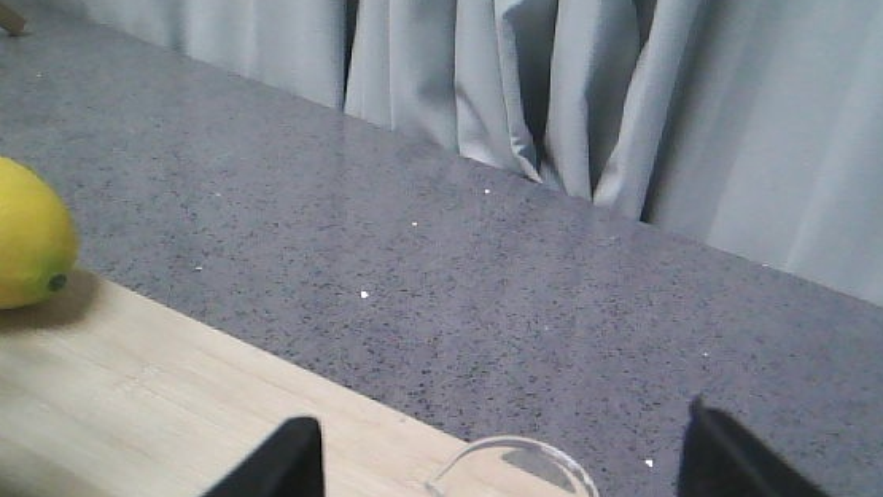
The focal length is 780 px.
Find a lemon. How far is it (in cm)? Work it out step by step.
Pixel: (35, 223)
Edges: (38, 177), (38, 301)
Span in pixels = 301 - 177 = 124 px
Physical span ≈ 5.5 cm
Distance = focal length · physical span / span in pixels = 780 · 5.5 / 124 = 34.6 cm
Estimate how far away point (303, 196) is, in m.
0.543
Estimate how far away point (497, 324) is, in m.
0.446
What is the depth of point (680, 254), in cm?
56.6
